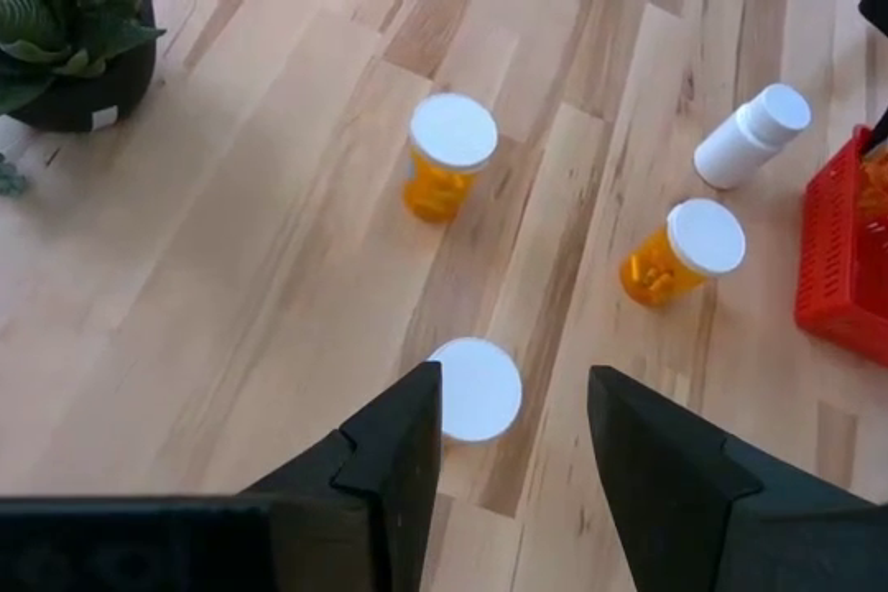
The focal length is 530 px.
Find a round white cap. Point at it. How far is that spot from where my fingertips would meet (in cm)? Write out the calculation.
Where the fingertips would meet: at (523, 394), depth ≈ 11.0 cm
Round white cap: at (454, 124), depth ≈ 27.3 cm
Forward = object depth - fingertip depth = 27.3 - 11.0 = 16.3 cm
Right of the fingertips ≈ -2.0 cm
Down from the fingertips ≈ -11.0 cm
Total distance = √(forward² + right² + down²) = √(16.3² + (-2.0)² + (-11.0)²) = 19.8 cm
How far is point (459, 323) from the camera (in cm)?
30.8
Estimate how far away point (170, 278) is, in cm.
27.7
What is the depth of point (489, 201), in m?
0.341
